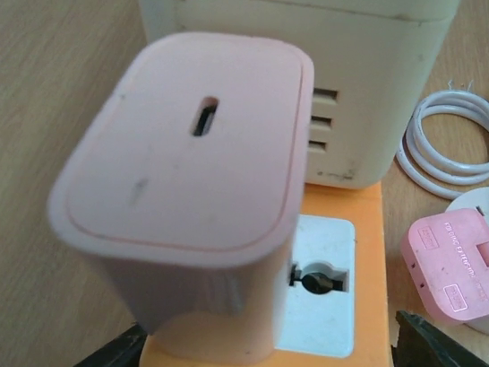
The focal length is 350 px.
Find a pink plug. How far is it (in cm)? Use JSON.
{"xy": [187, 150], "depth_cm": 4.6}
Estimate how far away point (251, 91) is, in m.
0.05
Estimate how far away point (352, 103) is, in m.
0.07
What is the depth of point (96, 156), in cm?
4.4
